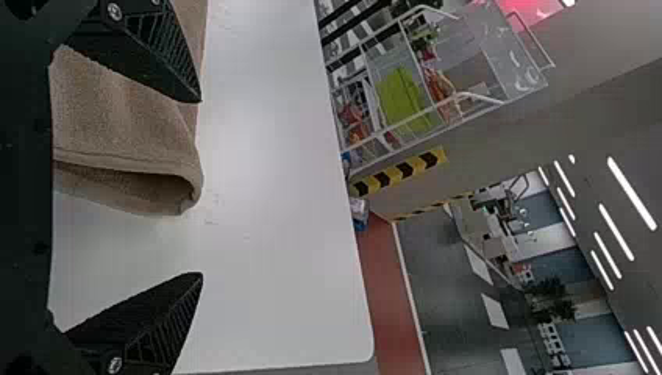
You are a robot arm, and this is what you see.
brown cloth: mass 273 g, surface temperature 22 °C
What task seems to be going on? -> Handling or folding a cloth.
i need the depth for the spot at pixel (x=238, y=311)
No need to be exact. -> 34 centimetres
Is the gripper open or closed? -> The gripper is open.
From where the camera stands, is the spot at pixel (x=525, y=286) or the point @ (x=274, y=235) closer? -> the point @ (x=274, y=235)
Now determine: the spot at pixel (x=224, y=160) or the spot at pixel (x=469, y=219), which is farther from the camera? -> the spot at pixel (x=469, y=219)
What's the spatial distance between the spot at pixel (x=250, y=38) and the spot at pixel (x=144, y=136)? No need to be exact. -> 36 centimetres
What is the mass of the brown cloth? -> The brown cloth has a mass of 273 g.
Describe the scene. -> A black gripper is over a white tabletop with a brown cloth on it. The view is turned sideways, showing a large indoor space with a white wire cart or rack holding colourful items, yellow and black striped markings, and a red strip of floor. Long bright lights run along the ceiling in the background.
